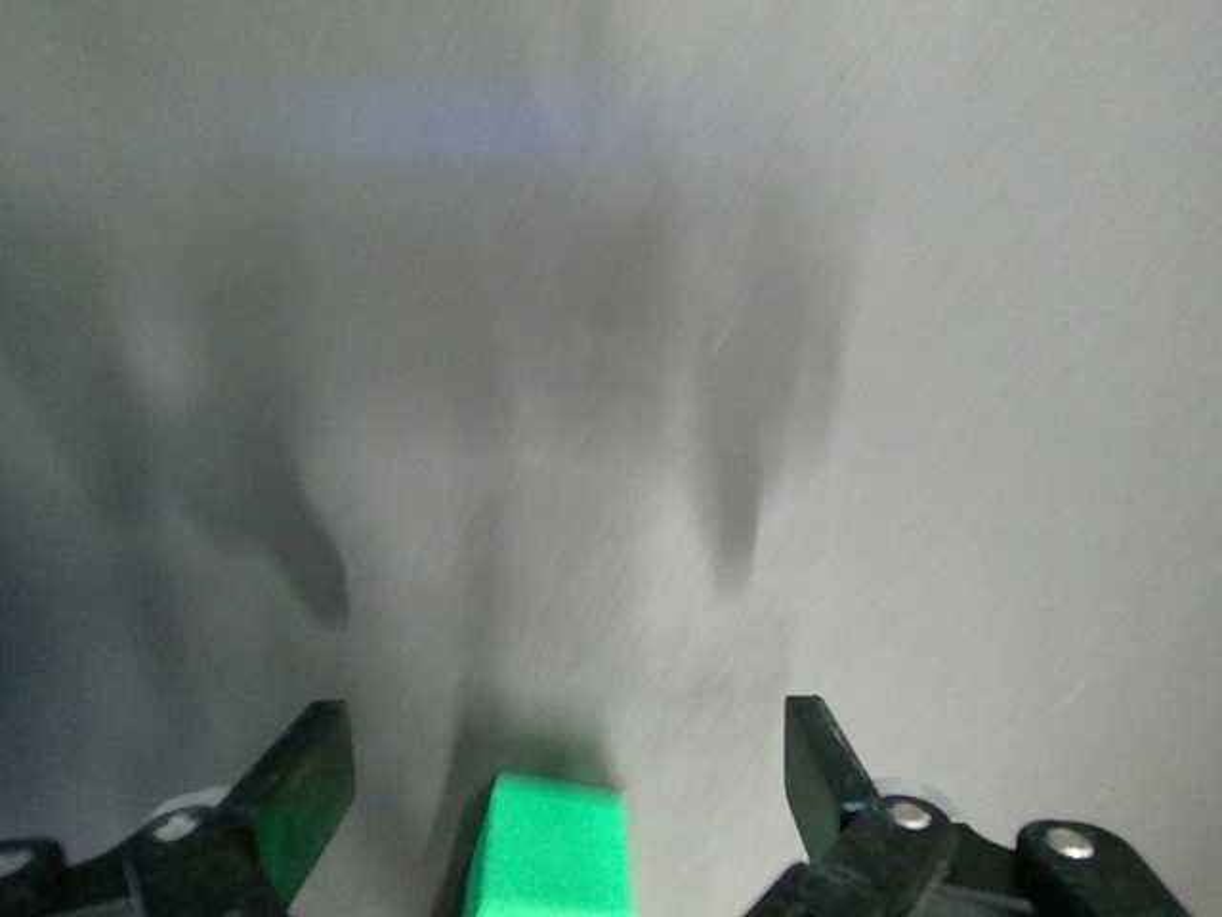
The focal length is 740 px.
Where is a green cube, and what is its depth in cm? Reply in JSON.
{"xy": [554, 839], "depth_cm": 18.1}
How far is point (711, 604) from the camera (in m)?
0.178
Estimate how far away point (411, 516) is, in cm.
16.4
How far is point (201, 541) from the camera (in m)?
0.164
